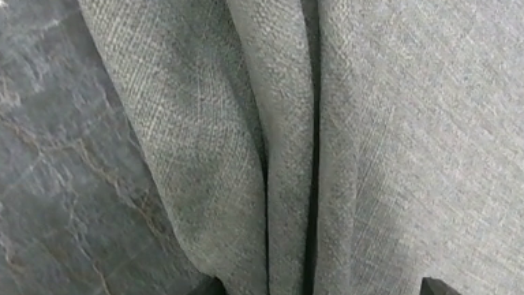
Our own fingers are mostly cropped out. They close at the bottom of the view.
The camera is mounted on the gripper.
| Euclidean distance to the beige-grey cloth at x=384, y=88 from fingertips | 0.067 m |
